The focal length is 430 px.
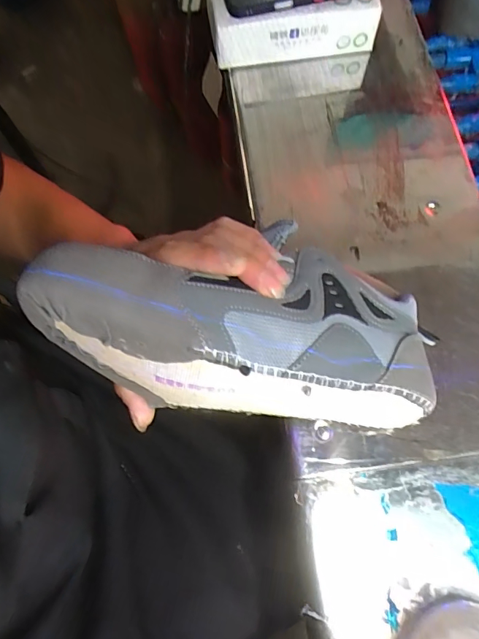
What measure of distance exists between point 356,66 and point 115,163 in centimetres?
131.2

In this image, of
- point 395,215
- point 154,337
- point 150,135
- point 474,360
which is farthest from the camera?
point 150,135

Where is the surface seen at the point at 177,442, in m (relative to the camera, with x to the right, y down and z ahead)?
(-0.072, 0.144, 0.509)

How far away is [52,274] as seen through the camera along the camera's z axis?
0.231 metres

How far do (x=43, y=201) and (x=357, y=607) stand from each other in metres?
0.440

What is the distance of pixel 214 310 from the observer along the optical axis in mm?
244

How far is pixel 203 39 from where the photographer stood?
882 mm

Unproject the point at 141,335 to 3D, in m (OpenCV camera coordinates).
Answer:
(-0.053, 0.009, 0.235)

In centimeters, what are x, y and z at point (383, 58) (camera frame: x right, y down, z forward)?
(16.4, -29.7, 49.2)

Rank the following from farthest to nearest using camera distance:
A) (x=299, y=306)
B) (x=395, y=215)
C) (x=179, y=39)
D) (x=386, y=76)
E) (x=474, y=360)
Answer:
(x=179, y=39) → (x=386, y=76) → (x=395, y=215) → (x=474, y=360) → (x=299, y=306)

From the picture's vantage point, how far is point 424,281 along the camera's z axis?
40.0 cm

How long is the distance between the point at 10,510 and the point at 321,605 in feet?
0.766

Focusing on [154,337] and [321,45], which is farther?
[321,45]

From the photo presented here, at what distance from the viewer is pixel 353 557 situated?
0.331 metres

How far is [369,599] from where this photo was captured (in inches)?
12.66

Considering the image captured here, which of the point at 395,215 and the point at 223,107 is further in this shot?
the point at 223,107

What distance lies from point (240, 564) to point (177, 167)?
1.311 meters

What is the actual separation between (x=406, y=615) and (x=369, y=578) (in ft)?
0.111

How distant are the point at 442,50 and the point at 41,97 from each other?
5.077ft

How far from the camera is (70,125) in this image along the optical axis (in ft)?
5.299

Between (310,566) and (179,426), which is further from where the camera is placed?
(179,426)

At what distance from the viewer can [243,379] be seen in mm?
265

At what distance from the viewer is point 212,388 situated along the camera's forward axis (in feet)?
0.899
